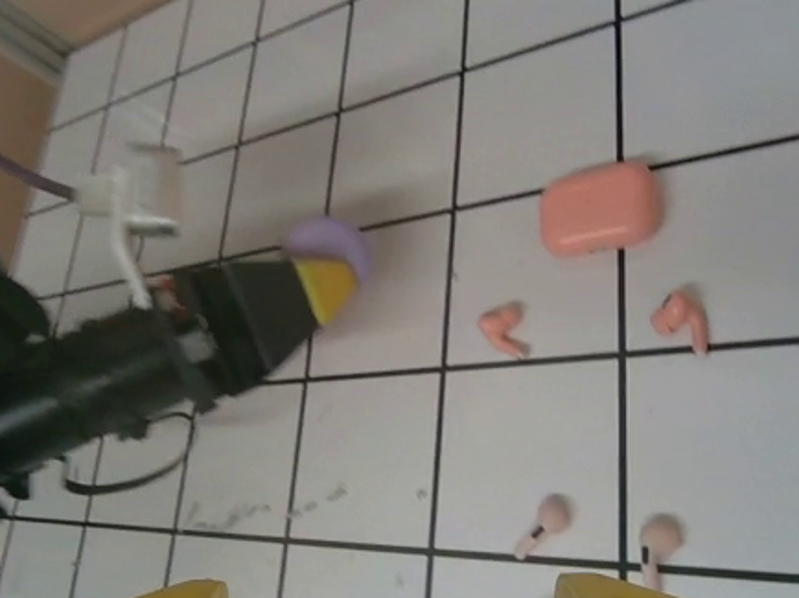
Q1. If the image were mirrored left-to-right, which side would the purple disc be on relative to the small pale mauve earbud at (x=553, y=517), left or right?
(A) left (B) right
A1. B

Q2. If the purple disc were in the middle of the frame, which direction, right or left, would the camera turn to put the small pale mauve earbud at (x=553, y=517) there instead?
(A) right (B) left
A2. A

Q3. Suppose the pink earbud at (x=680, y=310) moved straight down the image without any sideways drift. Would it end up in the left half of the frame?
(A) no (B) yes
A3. A

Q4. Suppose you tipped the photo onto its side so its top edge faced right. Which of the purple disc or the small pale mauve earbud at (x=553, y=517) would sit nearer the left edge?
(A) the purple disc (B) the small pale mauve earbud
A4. B

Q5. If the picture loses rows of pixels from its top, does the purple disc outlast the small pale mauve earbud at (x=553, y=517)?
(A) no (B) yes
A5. A

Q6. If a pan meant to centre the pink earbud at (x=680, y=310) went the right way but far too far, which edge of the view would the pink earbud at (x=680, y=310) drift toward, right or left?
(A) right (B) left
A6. B

